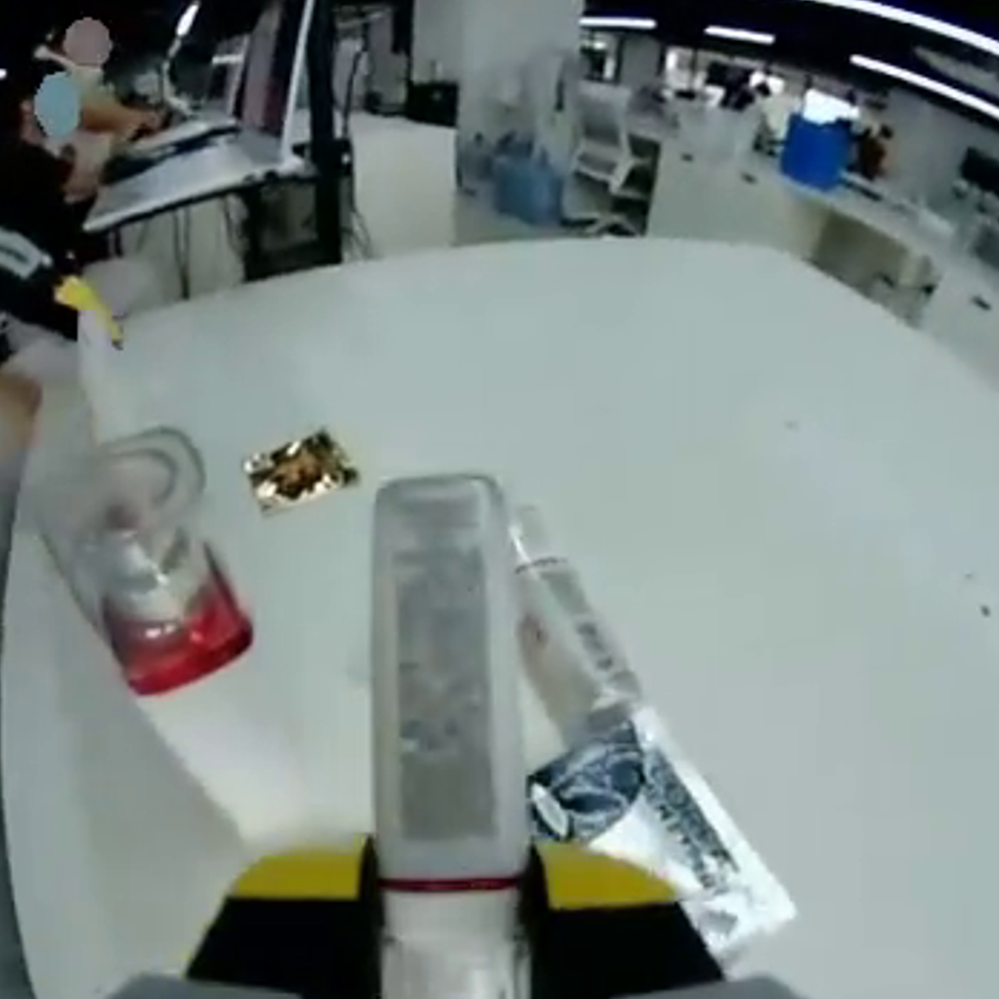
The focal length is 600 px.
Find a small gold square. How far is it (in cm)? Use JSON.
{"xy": [305, 466], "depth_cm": 38.3}
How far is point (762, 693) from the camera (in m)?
0.274
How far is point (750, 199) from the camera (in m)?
2.023
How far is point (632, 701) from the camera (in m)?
0.246
